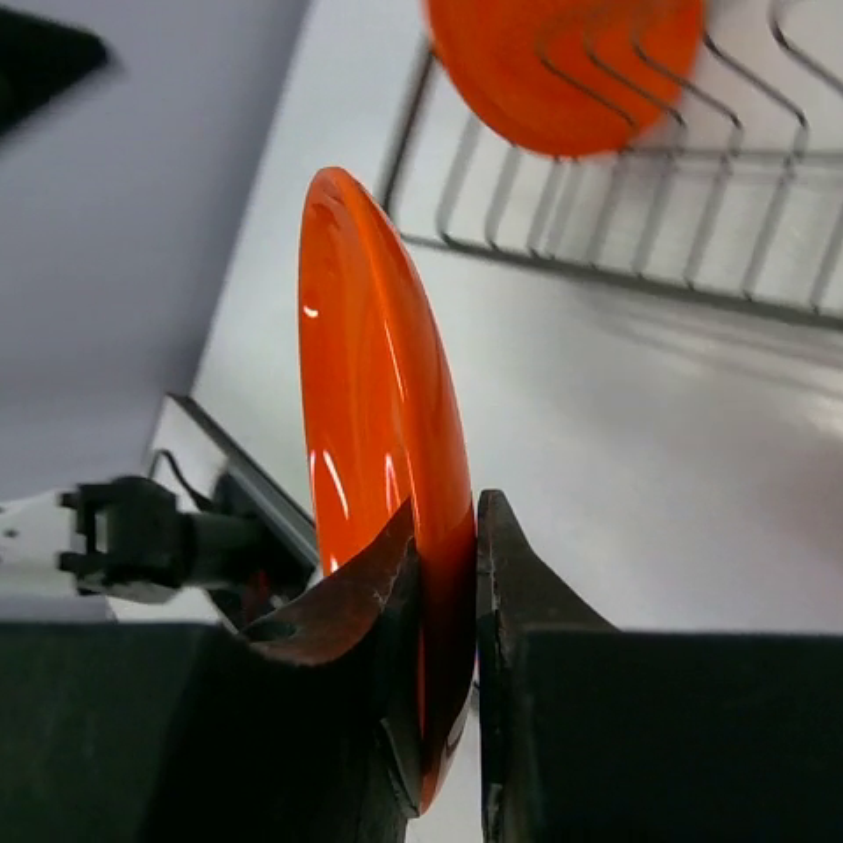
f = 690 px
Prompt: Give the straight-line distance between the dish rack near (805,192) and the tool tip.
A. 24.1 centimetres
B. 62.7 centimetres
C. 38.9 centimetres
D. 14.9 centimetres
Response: A. 24.1 centimetres

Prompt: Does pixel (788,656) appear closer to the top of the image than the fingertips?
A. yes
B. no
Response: B. no

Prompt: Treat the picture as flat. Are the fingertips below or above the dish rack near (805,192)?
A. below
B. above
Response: A. below

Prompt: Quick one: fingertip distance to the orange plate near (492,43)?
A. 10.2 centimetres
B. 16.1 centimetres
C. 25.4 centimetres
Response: C. 25.4 centimetres

